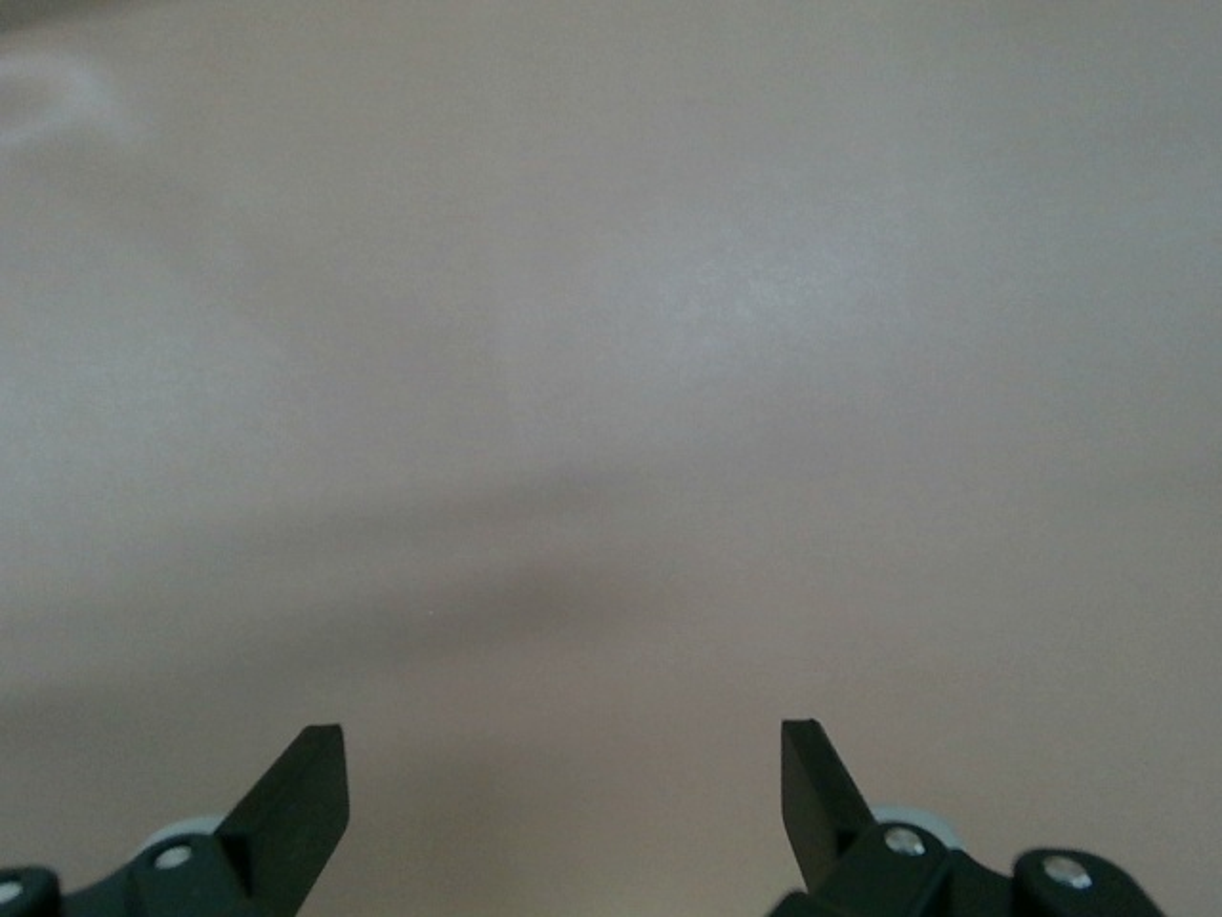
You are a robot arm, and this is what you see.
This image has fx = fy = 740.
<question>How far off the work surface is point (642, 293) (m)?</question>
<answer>0.000 m</answer>
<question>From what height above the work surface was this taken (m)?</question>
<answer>0.615 m</answer>
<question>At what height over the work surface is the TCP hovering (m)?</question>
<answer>0.459 m</answer>
